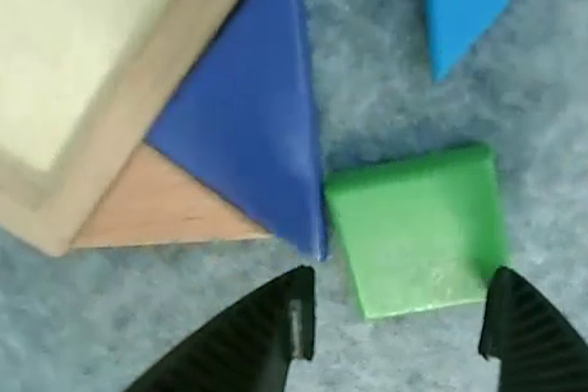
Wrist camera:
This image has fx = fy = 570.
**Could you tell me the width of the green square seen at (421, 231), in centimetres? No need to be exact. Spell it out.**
three centimetres

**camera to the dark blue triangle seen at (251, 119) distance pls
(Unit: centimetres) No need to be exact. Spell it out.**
eleven centimetres

